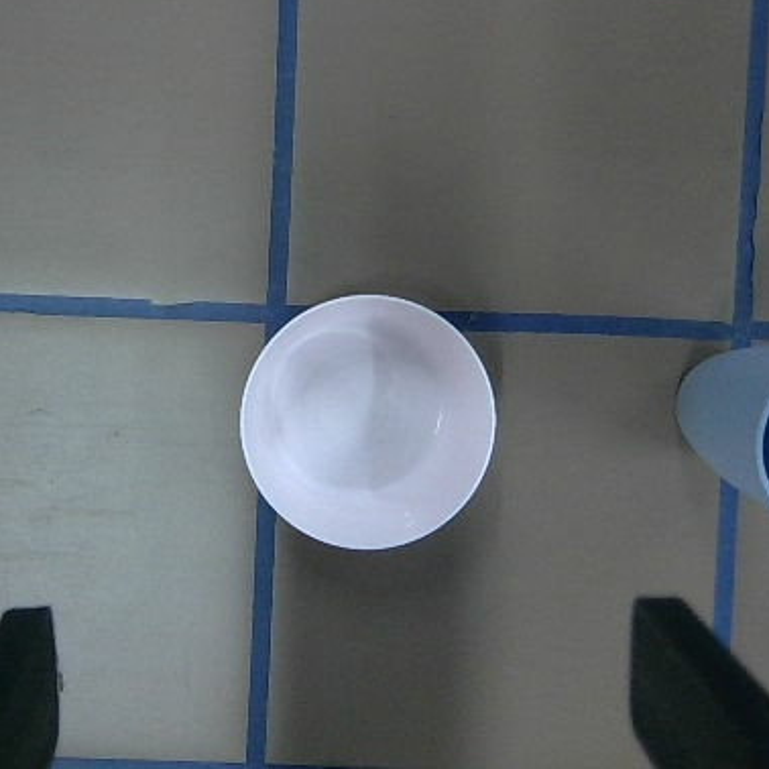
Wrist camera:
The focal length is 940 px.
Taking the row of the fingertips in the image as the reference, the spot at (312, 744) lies below it.
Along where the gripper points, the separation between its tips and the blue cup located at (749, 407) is 238 millimeters.
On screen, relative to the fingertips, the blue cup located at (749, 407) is higher.
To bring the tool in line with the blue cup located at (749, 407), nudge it right.
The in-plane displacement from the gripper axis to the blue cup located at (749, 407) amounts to 191 millimeters to the right and 22 millimeters down.
